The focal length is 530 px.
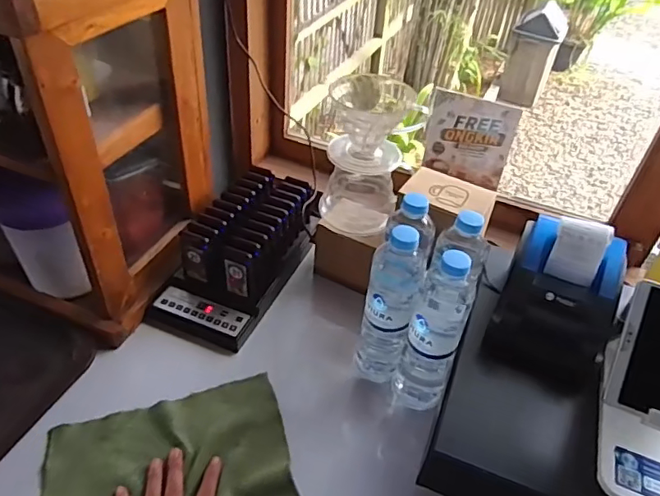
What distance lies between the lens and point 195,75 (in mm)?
727

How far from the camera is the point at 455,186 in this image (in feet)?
2.372

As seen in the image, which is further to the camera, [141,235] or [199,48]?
[141,235]

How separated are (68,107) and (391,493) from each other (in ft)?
1.771

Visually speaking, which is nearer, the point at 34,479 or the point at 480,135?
the point at 34,479

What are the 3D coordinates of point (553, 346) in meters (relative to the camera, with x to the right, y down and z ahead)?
(0.260, 0.115, 0.610)

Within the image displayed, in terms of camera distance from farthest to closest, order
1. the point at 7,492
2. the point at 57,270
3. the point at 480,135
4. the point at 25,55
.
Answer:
the point at 480,135
the point at 57,270
the point at 7,492
the point at 25,55

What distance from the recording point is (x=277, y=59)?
0.902m

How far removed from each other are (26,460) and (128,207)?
34.5cm

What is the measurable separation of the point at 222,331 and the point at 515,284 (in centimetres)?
39.4

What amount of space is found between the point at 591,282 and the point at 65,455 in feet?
2.106

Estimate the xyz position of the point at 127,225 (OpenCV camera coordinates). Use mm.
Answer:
(-295, -33, 766)

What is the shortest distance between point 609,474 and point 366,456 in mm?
258

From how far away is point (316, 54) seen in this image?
8.881 ft

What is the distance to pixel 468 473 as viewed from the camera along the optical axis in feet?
1.891

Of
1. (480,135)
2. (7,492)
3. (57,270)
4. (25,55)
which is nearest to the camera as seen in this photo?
(25,55)

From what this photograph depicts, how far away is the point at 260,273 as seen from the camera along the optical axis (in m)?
0.750

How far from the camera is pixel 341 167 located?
0.756 m

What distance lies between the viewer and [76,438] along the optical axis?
2.030ft

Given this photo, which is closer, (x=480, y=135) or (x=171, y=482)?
(x=171, y=482)

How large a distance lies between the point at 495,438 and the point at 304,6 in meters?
2.255

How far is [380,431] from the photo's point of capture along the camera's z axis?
2.154 feet

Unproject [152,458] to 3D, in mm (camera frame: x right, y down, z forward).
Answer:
(-203, 240, 599)
